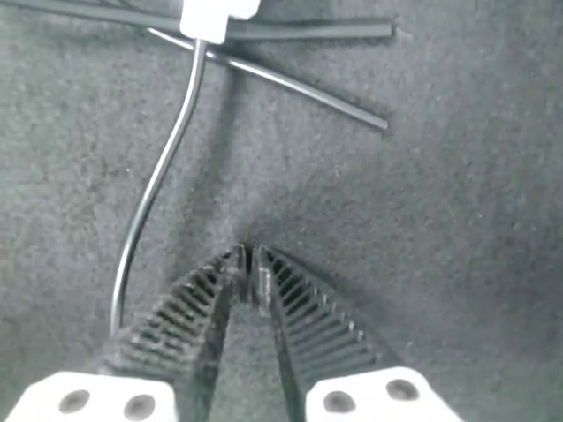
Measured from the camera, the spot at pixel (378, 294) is one hundred twenty-four millimetres away.
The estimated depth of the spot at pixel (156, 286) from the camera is one hundred twenty-eight millimetres.
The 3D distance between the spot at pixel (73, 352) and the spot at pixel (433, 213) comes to one hundred twenty-three millimetres.
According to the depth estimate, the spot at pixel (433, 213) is one hundred fifteen millimetres from the camera.
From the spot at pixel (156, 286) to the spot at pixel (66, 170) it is forty-four millimetres.
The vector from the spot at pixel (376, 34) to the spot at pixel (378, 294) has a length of seventy-four millimetres.
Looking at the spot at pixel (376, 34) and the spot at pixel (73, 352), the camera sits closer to the spot at pixel (376, 34).
